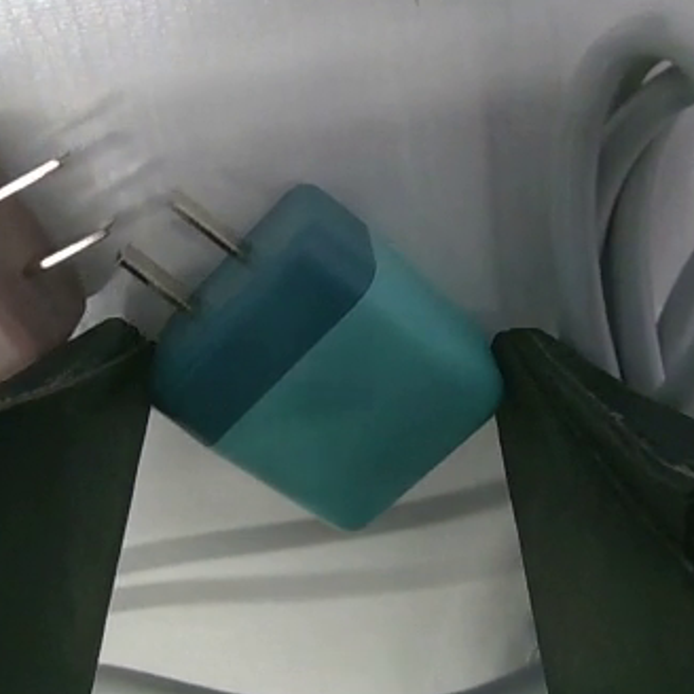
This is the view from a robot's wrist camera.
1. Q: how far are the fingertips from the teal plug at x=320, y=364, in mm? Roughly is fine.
About 22 mm
